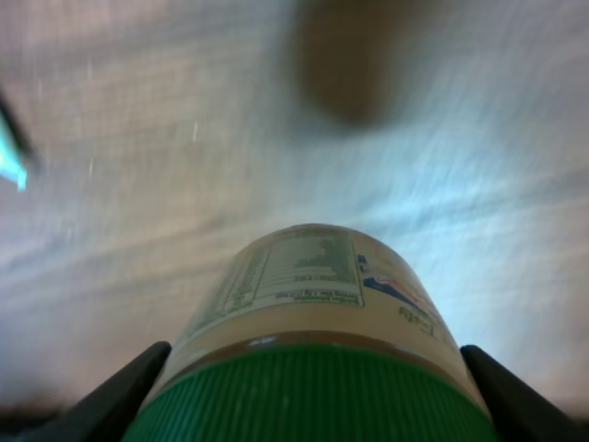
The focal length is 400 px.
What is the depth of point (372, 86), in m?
0.146
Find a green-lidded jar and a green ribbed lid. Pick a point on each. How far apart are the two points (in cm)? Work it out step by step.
Green-lidded jar: at (315, 357), depth ≈ 6.4 cm
Green ribbed lid: at (308, 392), depth ≈ 5.9 cm
Gap in the image plane ≈ 0.4 cm
Depth gap = 6.4 - 5.9 = 0.5 cm
Distance = √(gap in the image plane² + depth gap²) = √(0.4² + 0.5²) = 0.6 cm
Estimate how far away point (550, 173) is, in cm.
15.9
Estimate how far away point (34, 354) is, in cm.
31.4
